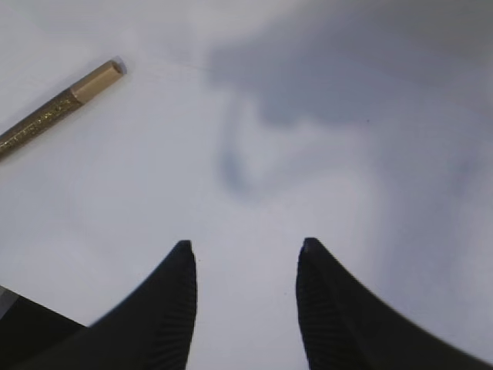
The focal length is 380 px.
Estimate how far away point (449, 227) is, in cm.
23.7
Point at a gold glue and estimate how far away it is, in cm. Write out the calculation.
Pixel: (57, 107)
Edge pixels: (52, 99), (64, 117)
Span in pixels = √((64 - 52)² + (117 - 99)²) = 22 px
True span ≈ 1.4 cm
Depth = focal length × true span / span in pixels = 380 × 1.4 / 22 = 24.2 cm
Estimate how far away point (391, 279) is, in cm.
24.7
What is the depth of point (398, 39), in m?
0.221
